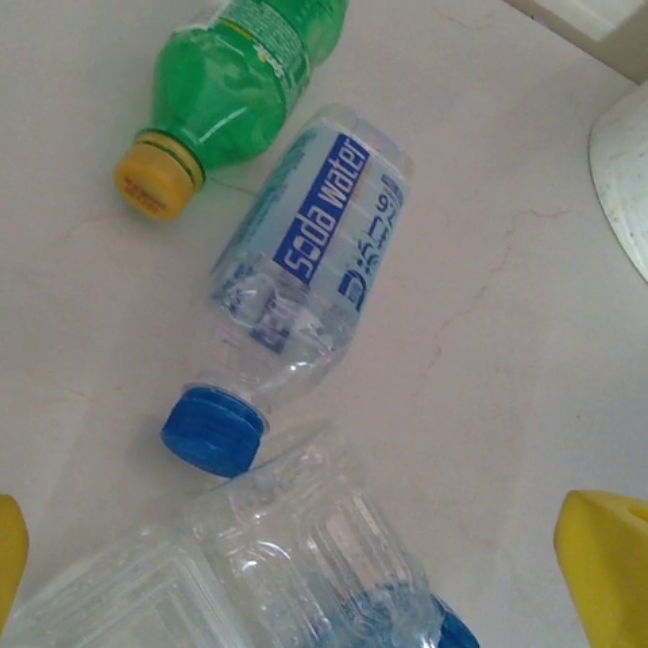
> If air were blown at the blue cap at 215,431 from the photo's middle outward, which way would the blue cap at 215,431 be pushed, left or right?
left
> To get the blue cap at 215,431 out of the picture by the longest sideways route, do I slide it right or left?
right
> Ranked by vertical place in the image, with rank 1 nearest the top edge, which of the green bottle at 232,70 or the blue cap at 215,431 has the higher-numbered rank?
the blue cap
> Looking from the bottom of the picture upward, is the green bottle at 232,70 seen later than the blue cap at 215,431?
yes
